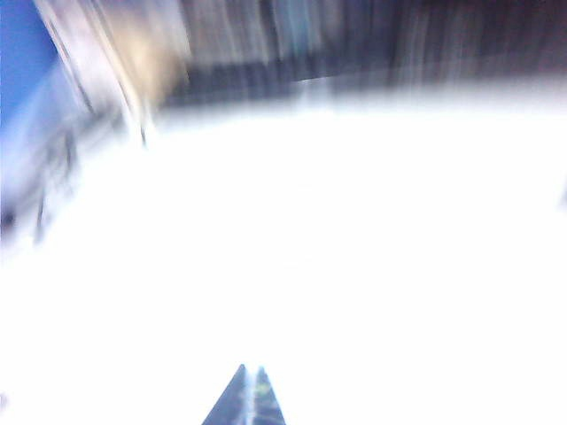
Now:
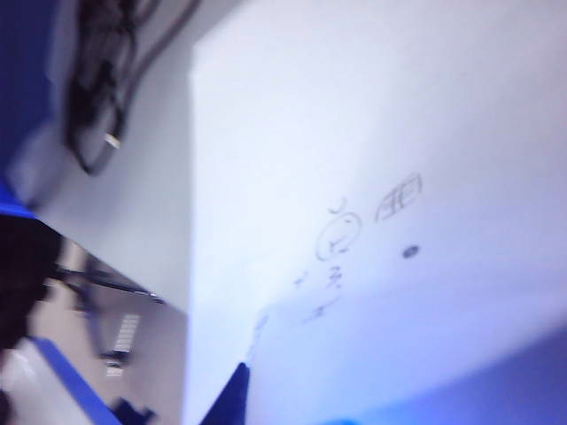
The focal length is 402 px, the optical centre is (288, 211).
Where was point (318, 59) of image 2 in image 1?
[215, 247]
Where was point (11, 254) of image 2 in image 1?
out of view
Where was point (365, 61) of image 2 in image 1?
[240, 259]
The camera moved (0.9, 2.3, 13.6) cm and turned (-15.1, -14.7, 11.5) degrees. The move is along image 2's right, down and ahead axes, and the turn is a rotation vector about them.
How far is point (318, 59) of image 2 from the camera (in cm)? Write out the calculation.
In image 1: (215, 247)
Lens distortion: small
Corrected for the turn = (215, 247) rotated by (15.1, 14.7, -11.5) degrees = (317, 144)
Disparity in y = 144 - 59 = 85 px
Pixels from centre = 144 - 211 = -67 px
Depth = (focal length * move down - pixels from centre * move ahead) / disparity = (402 * 2.3 - (-67) * 13.6) / 85 = (924.6 - (-911.2)) / 85 = 1835.8 / 85 = 21.6 cm
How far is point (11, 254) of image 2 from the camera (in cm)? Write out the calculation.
In image 1: out of view, so can't triangulate
Depth: about 153.9 cm
